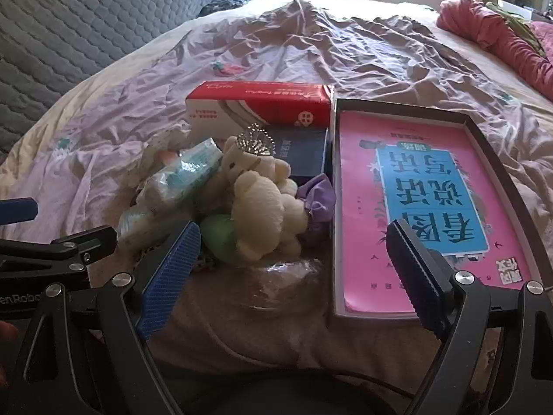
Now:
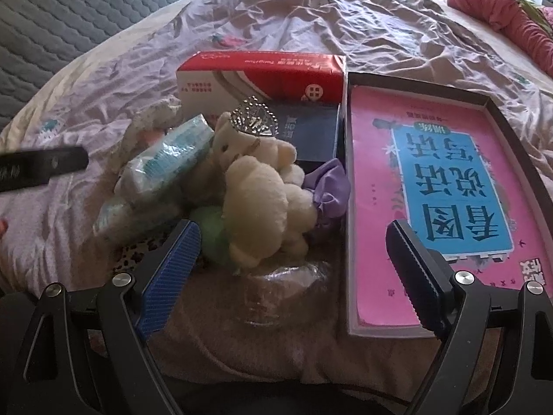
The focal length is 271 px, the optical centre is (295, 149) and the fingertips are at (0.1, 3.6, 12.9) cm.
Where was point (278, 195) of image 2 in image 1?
[275, 202]
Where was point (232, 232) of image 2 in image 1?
[238, 232]
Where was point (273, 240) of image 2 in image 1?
[272, 239]
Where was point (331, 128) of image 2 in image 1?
[320, 149]
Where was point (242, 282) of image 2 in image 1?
[247, 273]
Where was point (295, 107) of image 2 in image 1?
[290, 132]
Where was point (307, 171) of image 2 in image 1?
[300, 184]
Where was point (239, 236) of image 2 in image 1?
[244, 235]
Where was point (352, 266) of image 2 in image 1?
[339, 263]
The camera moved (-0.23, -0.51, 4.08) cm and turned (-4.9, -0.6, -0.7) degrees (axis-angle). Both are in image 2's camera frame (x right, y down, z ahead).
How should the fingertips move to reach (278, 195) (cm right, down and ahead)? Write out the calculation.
In image 1: (275, 202)
Lens distortion: small
Without the rotation = (275, 202) rotated by (4.9, 0.6, 0.7) degrees = (278, 178)
Disparity in y = 178 − 195 = -17 px
Pixels from centre = 178 − 149 = 29 px
Depth = (focal length × move down − pixels from centre × move ahead) ÷ disparity = (271 × (-0.51) − 29 × 4.08) ÷ (-17) = (-138.21 − 118.32) ÷ (-17) = -256.53 ÷ (-17) = 15.1 cm
Right of the camera = (x − centre x) × depth ÷ focal length = (278 − 295) × 15.1 ÷ 271 = -0.9 cm
Down from the camera = (y − centre y) × depth ÷ focal length = (195 − 149) × 15.1 ÷ 271 = 2.6 cm
From the fingertips = (right, down, depth) − fingertips = (-0.9, 2.6, 15.1) − (0.1, 3.6, 12.9) = (-1.0, -1.0, 2.2) cm
Is that point where the fingertips would close? no
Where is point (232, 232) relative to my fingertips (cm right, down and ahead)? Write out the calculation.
In image 1: (238, 232)
Lens distortion: small
Without the rotation = (238, 232) rotated by (4.9, 0.6, 0.7) degrees = (241, 206)
Disparity in y = 206 − 232 = -26 px
Pixels from centre = 206 − 149 = 57 px
Depth = (focal length × move down − pixels from centre × move ahead) ÷ disparity = (271 × (-0.51) − 57 × 4.08) ÷ (-26) = (-138.21 − 232.56) ÷ (-26) = -370.77 ÷ (-26) = 14.3 cm
Right of the camera ≈ -3.5 cm
Down from the camera ≈ 4.6 cm
From the fingertips = (right, down, depth) − fingertips = (-3.5, 4.6, 14.3) − (0.1, 3.6, 12.9) = (-3.6, 1.0, 1.4) cm
Is that point where the fingertips would close? maybe
